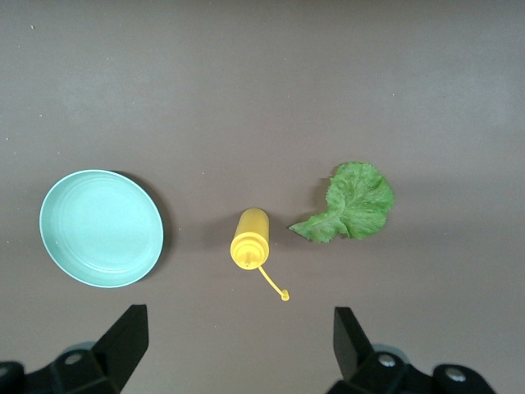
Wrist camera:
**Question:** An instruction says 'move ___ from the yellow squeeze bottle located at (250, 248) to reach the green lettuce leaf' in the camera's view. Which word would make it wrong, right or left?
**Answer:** left

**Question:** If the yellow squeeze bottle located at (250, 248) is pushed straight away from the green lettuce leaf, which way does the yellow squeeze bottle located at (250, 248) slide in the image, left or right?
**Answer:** left

